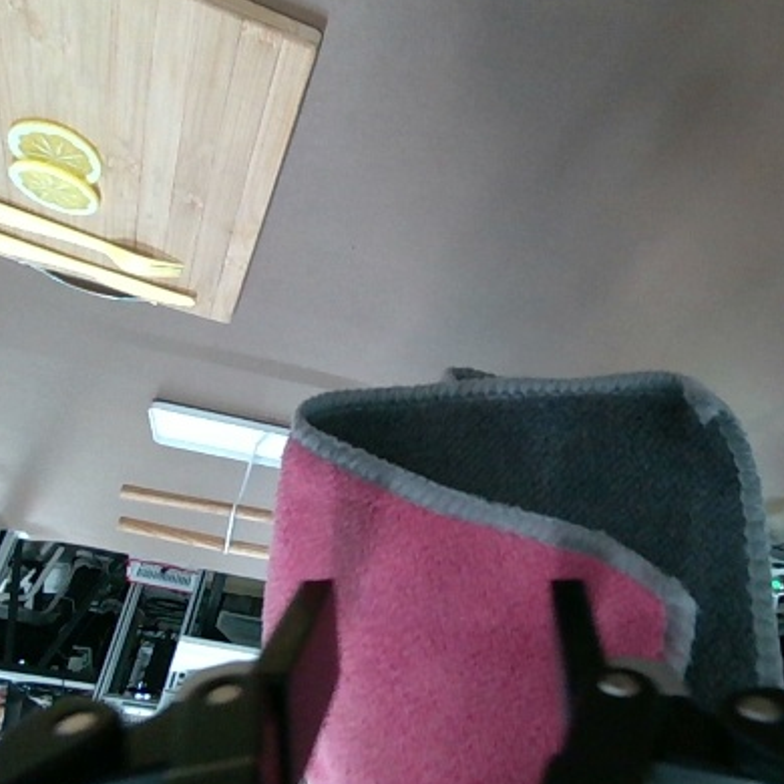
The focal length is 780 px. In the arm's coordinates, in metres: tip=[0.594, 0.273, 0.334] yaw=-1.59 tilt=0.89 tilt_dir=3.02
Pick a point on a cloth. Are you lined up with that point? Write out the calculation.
Cloth: at (443, 499)
Going straight down, the gripper lands at: (444, 613)
Offset right in the picture ~ -0.003 m
Offset up in the picture ~ 0.006 m
Picture right, in the arm's axes = (cos(yaw), sin(yaw)) = (cos(-1.59), sin(-1.59)) = (-0.019, -1.000)
Picture up, in the arm's axes = (-sin(yaw), cos(yaw)) = (1.000, -0.019)
Move = offset right * picture right + offset up * picture up = -0.003 * (-0.019, -1.000) + 0.006 * (1.000, -0.019) = (0.006, 0.003) m
Goal = tip + move = (0.594, 0.273) + (0.006, 0.003) = (0.600, 0.276) m
Length of the move = sqrt(0.006**2 + 0.003**2) = 0.007 m
Lined up (within 0.02 m)? 0.007 < 0.02, so yes
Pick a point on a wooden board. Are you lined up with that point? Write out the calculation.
Wooden board: at (15, 15)
Going straight down, the gripper lands at: (444, 613)
Offset right in the picture ~ -0.296 m
Offset up in the picture ~ -0.097 m (as if seen from straight overhead; perspective puts the point's pixel above the landing spot)
Picture right, in the arm's axes = (cos(yaw), sin(yaw)) = (cos(-1.59), sin(-1.59)) = (-0.019, -1.000)
Picture up, in the arm's axes = (-sin(yaw), cos(yaw)) = (1.000, -0.019)
Move = offset right * picture right + offset up * picture up = -0.296 * (-0.019, -1.000) + (-0.097) * (1.000, -0.019) = (-0.091, 0.298) m
Goal = tip + move = (0.594, 0.273) + (-0.091, 0.298) = (0.503, 0.571) m
Length of the move = sqrt((-0.091)**2 + 0.298**2) = 0.312 m
Lined up (within 0.02 m)? 0.312 >= 0.02, so no
